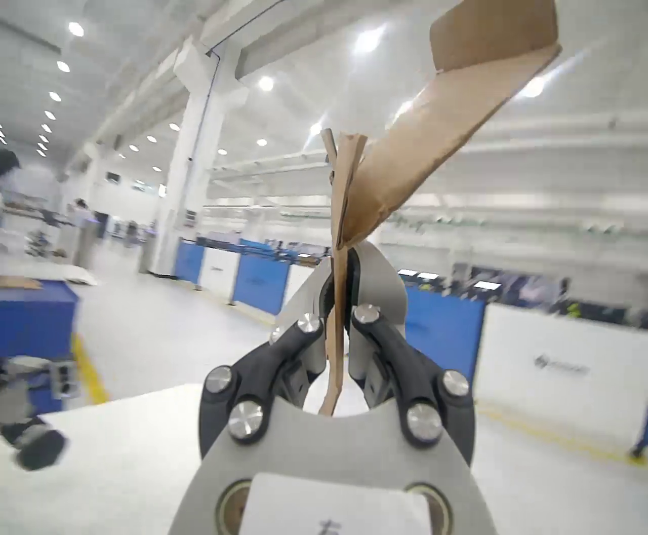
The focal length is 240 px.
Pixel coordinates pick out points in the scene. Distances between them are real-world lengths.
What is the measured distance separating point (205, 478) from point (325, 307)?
0.221ft

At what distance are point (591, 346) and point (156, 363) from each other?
166.93 inches

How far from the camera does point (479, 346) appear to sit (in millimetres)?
2780

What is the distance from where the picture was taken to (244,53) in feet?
13.46

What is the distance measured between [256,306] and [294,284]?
1097 millimetres

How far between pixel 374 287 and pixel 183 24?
536.1 cm

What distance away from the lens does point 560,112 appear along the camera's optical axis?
304.8cm

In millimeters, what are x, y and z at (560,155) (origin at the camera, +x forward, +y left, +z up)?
(3577, -3446, 1560)

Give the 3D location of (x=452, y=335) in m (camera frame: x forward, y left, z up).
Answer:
(2.933, -1.433, -0.942)

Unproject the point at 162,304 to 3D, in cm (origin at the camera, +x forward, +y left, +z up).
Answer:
(421.2, 309.5, -84.3)

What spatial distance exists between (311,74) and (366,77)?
0.89m

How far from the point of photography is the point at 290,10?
314.7 centimetres

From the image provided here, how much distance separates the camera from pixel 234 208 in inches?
260.39

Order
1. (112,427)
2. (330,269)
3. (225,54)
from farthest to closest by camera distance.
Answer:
1. (225,54)
2. (112,427)
3. (330,269)

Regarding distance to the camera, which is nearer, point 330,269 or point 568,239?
point 330,269

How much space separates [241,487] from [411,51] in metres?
4.12

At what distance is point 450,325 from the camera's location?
2964 mm

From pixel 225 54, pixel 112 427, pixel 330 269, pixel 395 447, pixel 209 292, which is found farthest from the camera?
pixel 209 292

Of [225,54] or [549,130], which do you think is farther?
[225,54]

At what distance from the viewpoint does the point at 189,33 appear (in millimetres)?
3547

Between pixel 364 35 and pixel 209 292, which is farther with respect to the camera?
pixel 209 292

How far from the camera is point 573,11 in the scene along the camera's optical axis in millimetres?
2187

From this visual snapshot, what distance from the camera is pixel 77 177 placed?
5744 mm
